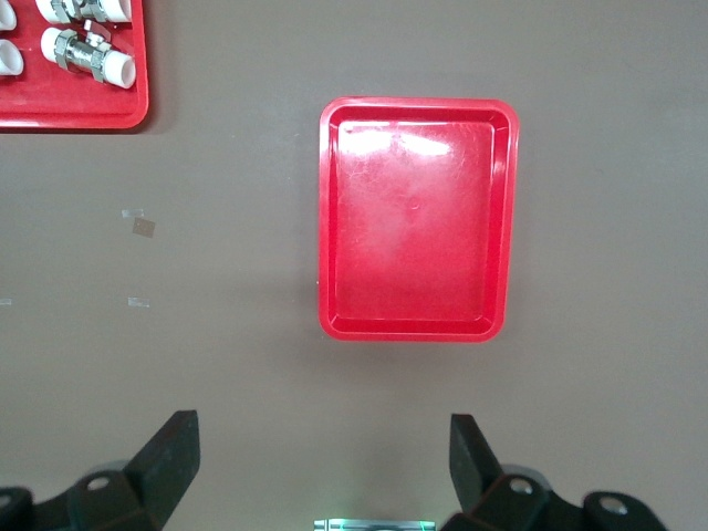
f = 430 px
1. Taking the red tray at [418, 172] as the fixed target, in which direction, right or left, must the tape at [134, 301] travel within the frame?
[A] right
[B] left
A
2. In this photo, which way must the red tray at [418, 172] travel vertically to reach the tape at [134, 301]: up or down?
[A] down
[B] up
A
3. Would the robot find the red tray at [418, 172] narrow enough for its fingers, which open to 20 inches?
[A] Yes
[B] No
A
